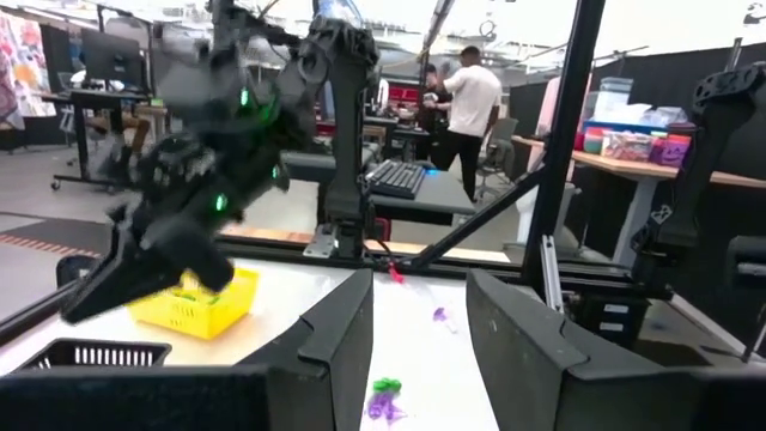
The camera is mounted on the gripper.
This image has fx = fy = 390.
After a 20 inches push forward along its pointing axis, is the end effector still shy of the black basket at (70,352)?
no
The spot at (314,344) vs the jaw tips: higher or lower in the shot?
lower
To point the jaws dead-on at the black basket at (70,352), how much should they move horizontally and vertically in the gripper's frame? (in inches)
left by 12.6, down by 7.7
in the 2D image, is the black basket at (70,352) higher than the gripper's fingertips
no
